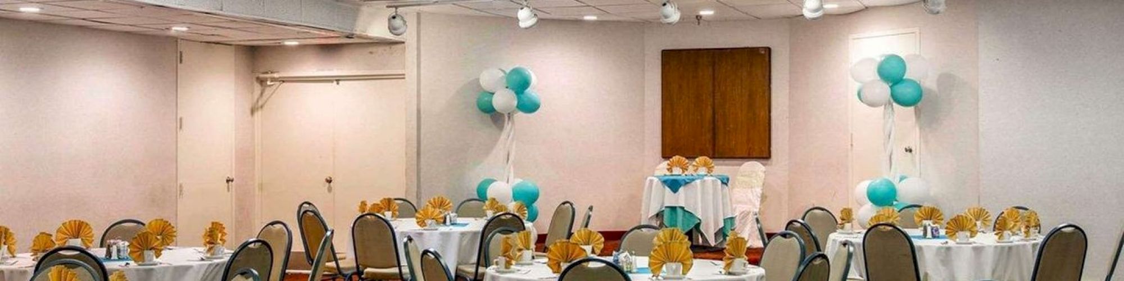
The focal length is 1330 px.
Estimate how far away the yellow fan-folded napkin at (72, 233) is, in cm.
776.6
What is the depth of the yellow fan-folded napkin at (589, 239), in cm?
706.2
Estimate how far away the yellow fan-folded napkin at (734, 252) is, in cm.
656.6
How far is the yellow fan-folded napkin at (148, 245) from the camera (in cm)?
731.6
